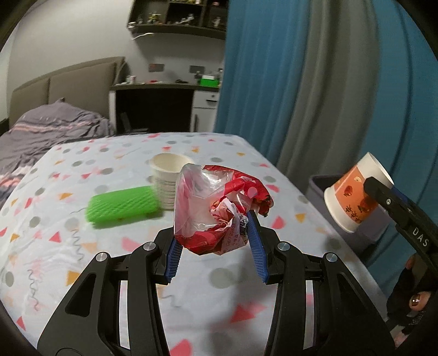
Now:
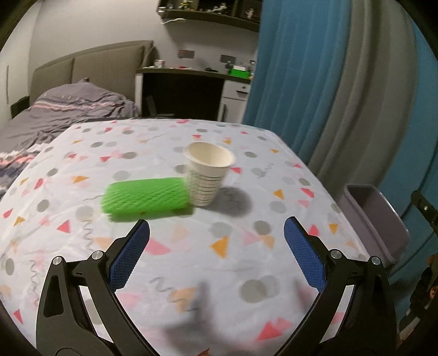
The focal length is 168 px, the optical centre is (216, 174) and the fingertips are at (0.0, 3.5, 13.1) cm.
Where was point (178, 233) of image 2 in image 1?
[151, 234]
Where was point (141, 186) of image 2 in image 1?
[117, 196]
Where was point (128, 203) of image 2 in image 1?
[107, 211]
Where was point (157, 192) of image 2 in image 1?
[131, 199]
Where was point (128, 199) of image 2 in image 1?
[107, 207]
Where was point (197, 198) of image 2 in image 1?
[165, 201]
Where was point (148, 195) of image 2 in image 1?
[123, 203]
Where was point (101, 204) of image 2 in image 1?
[86, 214]
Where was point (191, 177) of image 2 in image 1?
[157, 183]
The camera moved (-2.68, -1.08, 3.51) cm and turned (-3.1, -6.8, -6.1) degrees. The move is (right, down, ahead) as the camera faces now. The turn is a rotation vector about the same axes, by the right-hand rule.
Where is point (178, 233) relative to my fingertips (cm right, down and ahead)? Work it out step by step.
Same point in image 1: (151, 234)
Lens distortion: too large to triangulate
Depth ≈ 20.5 cm
Right of the camera ≈ -5.0 cm
Down from the camera ≈ 7.6 cm
From the fingertips = (right, down, depth) − fingertips = (-5.0, 7.6, 20.5) − (0.0, 3.5, 13.1) = (-5.0, 4.1, 7.4) cm
Between the fingers? no
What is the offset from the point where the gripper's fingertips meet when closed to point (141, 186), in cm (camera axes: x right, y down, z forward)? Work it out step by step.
Same point in image 1: (117, 196)
Lens distortion: too large to triangulate
Depth ≈ 22.0 cm
Right of the camera ≈ -10.7 cm
Down from the camera ≈ 1.7 cm
From the fingertips = (right, down, depth) − fingertips = (-10.7, 1.7, 22.0) − (0.0, 3.5, 13.1) = (-10.7, -1.8, 8.9) cm
Between the fingers? no
